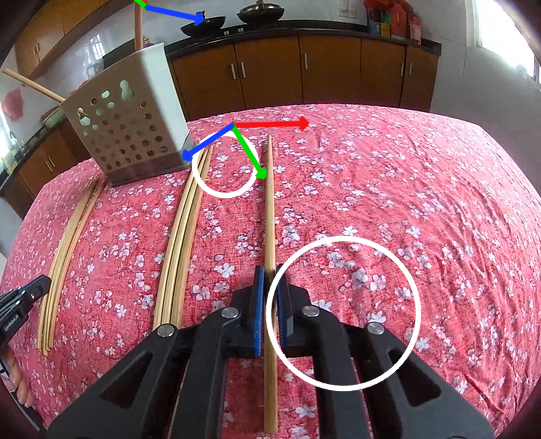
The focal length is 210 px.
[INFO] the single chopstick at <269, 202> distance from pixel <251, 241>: 38 millimetres
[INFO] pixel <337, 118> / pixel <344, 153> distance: 93 millimetres
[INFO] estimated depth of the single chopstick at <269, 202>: 169 millimetres
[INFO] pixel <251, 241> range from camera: 151 millimetres
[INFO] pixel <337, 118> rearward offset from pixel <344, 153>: 55 millimetres
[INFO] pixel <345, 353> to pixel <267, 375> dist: 62 millimetres
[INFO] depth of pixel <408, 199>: 159 millimetres
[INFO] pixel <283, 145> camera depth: 229 millimetres
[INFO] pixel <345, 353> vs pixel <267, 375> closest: pixel <345, 353>
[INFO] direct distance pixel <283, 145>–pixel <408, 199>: 147 millimetres
